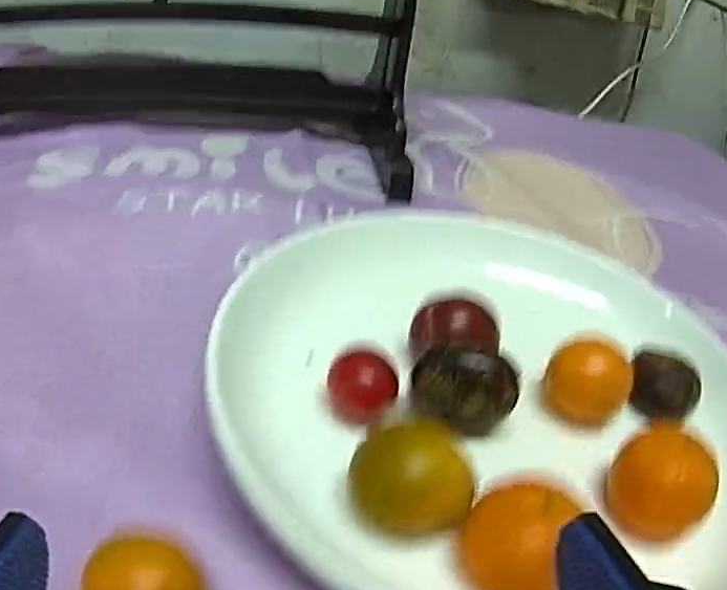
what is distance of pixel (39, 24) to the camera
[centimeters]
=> Roughly 38.8 cm from the viewpoint.
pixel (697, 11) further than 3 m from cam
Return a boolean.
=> False
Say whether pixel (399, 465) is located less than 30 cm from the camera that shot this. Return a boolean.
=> True
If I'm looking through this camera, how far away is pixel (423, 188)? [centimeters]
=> It's 45.8 cm away.
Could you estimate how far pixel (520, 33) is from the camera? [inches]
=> I'd estimate 42.5 in.
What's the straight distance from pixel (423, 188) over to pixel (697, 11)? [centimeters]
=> It's about 102.8 cm.
